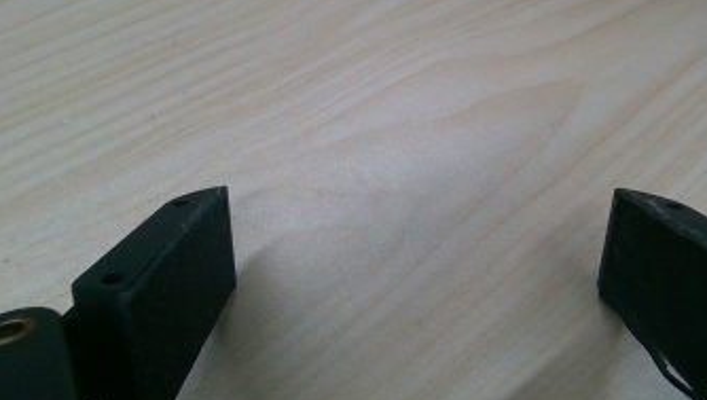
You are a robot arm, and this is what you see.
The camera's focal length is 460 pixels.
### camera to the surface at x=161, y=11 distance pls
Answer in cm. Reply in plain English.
Roughly 14.7 cm from the viewpoint.

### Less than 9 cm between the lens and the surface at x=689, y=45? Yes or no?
No

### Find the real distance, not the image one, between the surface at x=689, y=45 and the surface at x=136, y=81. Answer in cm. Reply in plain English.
It's about 16.1 cm.

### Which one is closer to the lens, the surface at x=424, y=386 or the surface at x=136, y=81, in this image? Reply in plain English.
Looks like the surface at x=424, y=386.

